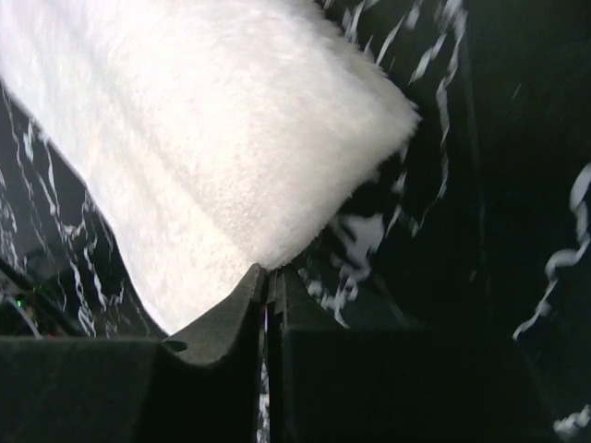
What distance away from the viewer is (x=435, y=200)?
0.123 metres

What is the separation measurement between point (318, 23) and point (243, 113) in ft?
0.117

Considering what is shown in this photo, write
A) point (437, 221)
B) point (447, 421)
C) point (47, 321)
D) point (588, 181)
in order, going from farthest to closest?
point (47, 321), point (437, 221), point (588, 181), point (447, 421)

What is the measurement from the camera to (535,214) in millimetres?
108

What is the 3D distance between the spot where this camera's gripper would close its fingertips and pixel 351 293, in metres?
0.035

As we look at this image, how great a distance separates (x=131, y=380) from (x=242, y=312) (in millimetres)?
63

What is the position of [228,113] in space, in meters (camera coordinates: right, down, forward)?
(-0.023, -0.036, 0.135)

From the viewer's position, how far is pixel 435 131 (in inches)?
4.51

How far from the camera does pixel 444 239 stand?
0.126 metres

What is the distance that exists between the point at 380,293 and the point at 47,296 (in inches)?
15.52

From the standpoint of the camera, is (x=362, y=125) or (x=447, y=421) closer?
(x=447, y=421)

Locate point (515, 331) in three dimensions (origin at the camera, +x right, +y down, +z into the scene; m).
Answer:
(0.069, 0.035, 0.125)

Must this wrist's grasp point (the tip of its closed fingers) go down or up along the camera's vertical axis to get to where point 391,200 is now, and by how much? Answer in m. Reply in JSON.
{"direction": "up", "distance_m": 0.026}

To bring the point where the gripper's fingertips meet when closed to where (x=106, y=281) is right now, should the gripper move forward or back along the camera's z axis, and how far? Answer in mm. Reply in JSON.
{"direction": "forward", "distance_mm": 150}

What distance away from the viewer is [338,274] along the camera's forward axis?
15.9cm

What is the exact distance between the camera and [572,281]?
109 millimetres

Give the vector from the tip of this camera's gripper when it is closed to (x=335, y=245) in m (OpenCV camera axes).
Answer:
(0.025, -0.009, 0.005)

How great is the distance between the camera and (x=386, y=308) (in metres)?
0.151

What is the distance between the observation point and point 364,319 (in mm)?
161

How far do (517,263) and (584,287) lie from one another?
0.67 inches

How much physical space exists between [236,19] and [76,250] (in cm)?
25.4

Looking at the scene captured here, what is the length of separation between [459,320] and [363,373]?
11.6 cm

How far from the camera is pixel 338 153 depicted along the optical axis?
0.123m

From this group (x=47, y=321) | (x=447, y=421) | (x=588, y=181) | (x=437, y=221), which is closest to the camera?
(x=447, y=421)

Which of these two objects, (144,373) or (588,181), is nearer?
(144,373)

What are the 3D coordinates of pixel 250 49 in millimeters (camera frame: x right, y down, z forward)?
(-14, -52, 121)

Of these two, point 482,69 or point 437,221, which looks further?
point 437,221
